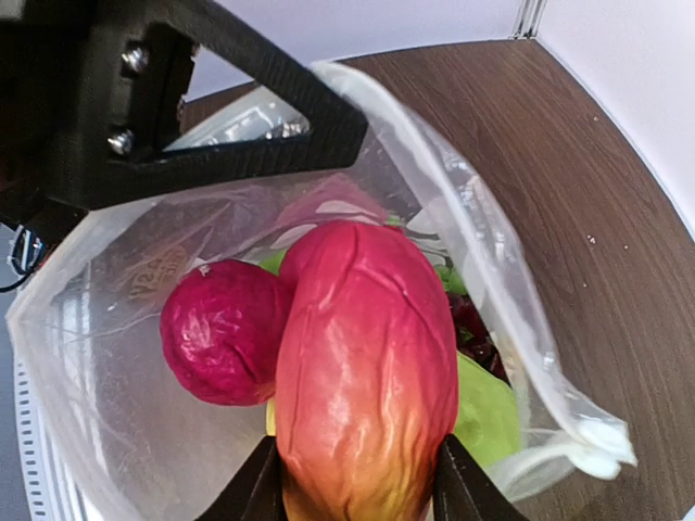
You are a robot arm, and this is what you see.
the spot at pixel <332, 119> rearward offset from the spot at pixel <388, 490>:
0.023 meters.
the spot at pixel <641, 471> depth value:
0.229 meters.
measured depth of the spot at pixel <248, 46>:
0.075 meters.
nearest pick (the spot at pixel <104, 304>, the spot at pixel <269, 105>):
The spot at pixel <269, 105>.
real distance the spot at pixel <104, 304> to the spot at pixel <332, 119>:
0.347 meters.
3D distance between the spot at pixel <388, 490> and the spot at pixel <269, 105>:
0.100 meters.
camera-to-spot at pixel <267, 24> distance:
0.444 meters.
